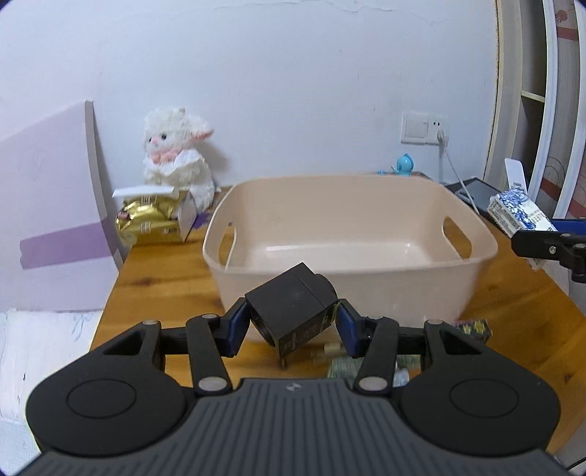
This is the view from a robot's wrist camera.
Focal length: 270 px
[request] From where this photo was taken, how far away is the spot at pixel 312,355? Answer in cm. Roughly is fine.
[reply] Somewhere near 27 centimetres.
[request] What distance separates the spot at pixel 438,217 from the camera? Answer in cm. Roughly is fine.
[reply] 36 centimetres.
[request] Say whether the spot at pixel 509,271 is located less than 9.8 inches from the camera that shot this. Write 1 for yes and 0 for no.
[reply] 0
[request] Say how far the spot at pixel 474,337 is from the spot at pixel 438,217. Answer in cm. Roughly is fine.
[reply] That's roughly 18 centimetres.
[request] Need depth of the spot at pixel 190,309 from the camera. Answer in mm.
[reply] I'd estimate 331 millimetres.
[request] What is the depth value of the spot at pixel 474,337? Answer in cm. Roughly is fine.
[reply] Maybe 24 centimetres.
